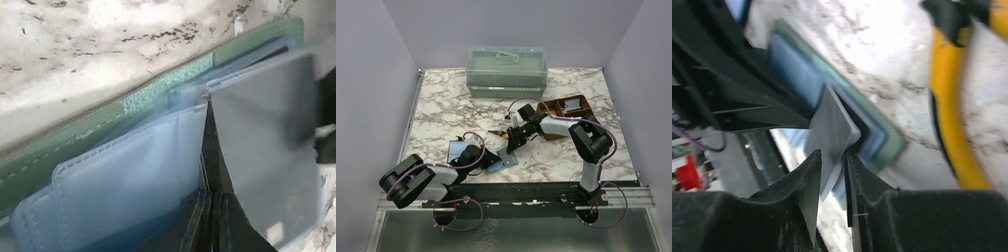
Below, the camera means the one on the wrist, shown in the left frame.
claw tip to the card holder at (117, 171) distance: 4.5 centimetres
